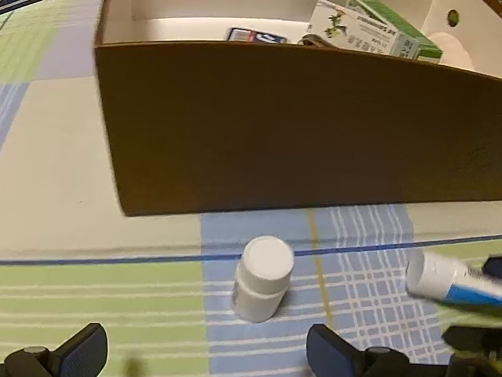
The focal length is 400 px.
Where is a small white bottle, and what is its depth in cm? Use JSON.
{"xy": [263, 284], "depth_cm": 18.2}
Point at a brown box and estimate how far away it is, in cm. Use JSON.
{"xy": [324, 135], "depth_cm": 19.4}
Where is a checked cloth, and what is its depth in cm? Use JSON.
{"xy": [15, 193], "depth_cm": 24.5}
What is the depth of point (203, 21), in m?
0.366
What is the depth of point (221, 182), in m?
0.221
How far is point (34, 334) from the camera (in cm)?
19.9
